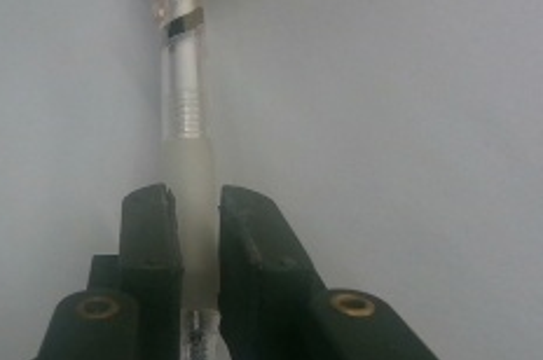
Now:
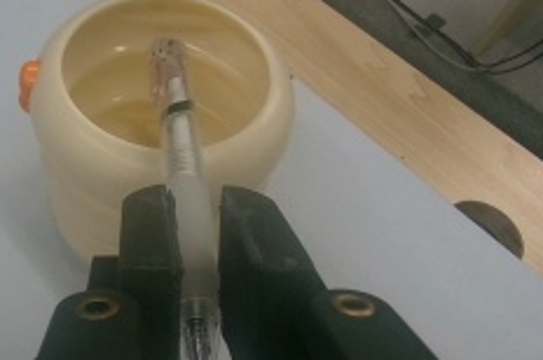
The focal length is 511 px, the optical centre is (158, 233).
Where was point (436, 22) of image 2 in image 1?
out of view
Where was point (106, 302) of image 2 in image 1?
on the gripper
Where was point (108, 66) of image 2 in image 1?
out of view
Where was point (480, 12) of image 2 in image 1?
out of view
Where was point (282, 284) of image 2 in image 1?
on the gripper
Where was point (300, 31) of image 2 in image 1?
out of view
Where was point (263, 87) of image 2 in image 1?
out of view
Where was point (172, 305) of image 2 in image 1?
on the gripper
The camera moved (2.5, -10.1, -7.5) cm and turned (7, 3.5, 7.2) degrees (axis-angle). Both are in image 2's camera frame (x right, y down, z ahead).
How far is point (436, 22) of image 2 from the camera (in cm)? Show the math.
Match in image 1: out of view, so can't triangulate
Depth by eye ~ 138.5 cm
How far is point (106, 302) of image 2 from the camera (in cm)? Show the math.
Match in image 1: it moves with the camera, so can't triangulate
Depth by eye ~ 7.7 cm
